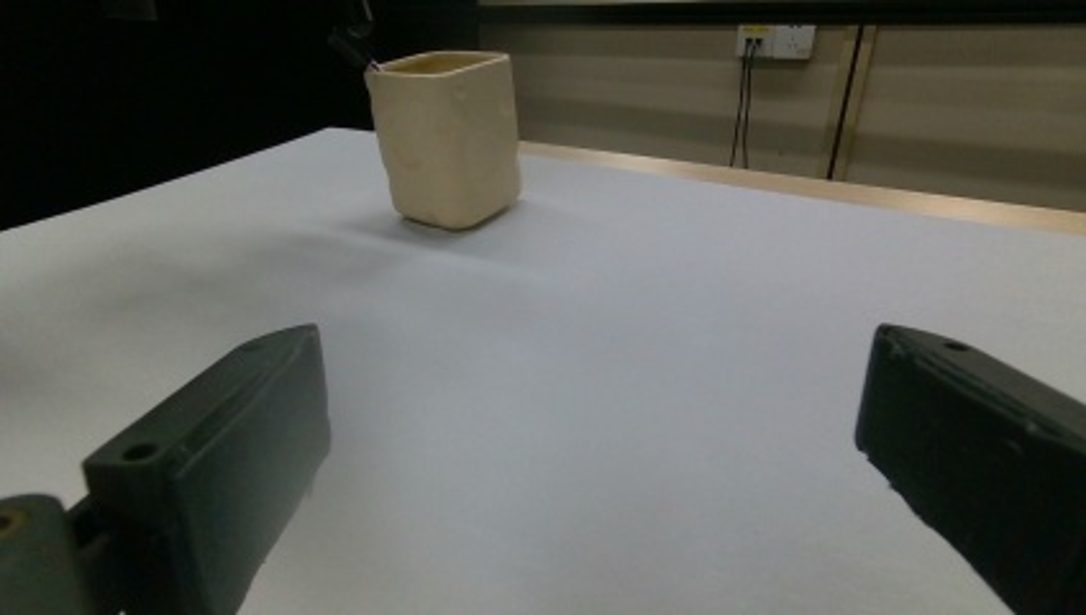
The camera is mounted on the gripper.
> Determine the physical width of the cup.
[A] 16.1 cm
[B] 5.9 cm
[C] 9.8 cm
[C]
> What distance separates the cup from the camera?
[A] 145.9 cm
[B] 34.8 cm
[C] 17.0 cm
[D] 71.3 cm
[B]
